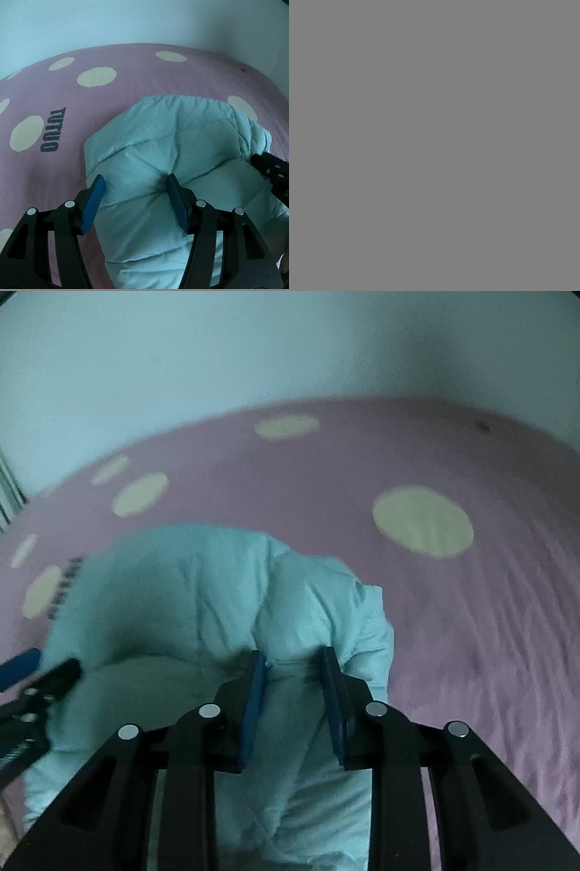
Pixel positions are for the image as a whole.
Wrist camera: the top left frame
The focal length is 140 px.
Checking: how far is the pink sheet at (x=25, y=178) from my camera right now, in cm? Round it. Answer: 15
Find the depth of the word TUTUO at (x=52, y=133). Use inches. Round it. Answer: 8
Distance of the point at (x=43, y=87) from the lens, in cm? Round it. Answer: 27
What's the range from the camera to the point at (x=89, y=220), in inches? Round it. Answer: 3
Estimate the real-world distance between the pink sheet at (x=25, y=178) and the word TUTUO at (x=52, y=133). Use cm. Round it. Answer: 9
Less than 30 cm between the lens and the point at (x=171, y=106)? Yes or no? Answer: Yes.
